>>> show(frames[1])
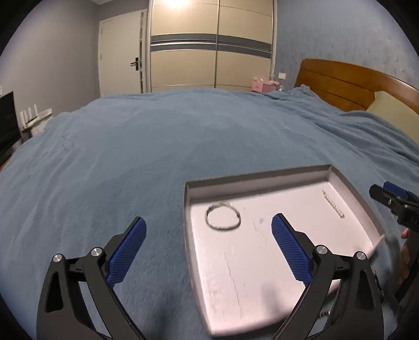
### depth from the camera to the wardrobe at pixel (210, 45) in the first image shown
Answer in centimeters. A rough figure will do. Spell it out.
one hundred sixty-seven centimetres

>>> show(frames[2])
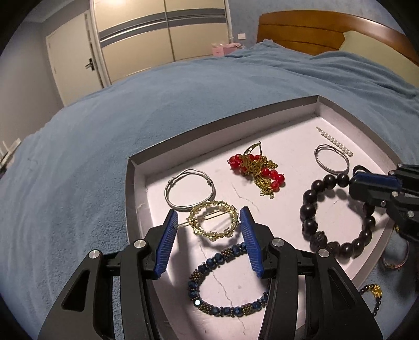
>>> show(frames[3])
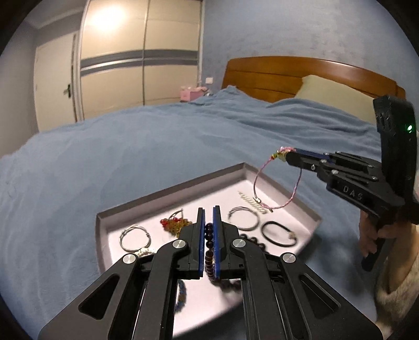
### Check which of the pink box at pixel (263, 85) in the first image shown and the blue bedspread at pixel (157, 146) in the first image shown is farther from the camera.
the pink box

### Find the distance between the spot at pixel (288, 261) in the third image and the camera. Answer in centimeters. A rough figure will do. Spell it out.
six centimetres

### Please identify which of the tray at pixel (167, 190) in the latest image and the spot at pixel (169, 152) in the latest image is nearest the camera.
the tray at pixel (167, 190) in the latest image

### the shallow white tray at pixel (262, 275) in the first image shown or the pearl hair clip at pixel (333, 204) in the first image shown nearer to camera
the shallow white tray

